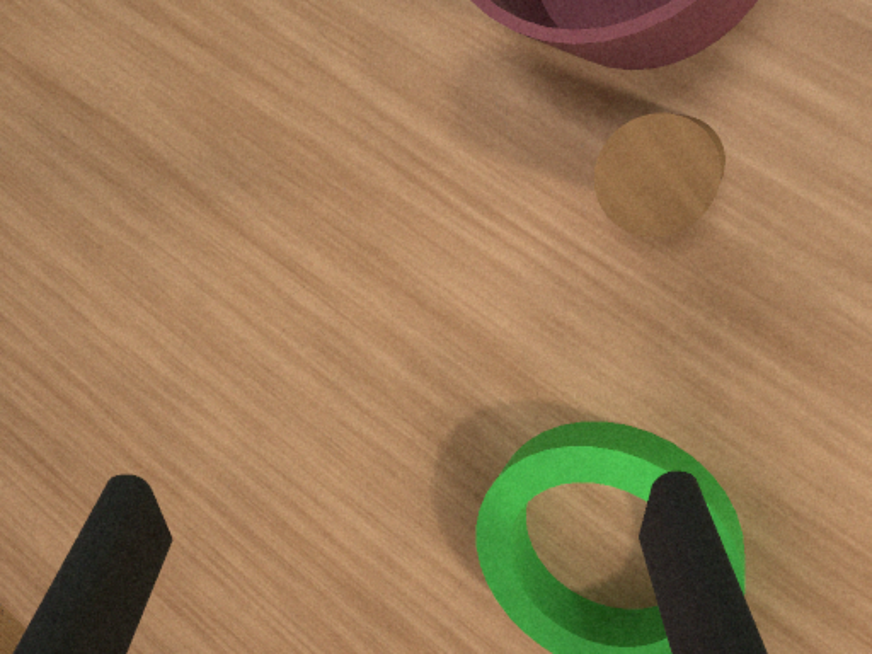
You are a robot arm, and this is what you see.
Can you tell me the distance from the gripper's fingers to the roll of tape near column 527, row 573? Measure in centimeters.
About 18.6 cm
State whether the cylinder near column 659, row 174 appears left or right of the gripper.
Right
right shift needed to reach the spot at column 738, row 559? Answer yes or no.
Yes
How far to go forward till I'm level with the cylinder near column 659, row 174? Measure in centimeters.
About 9.5 cm
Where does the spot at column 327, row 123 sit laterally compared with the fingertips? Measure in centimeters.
Left: 4.4 cm
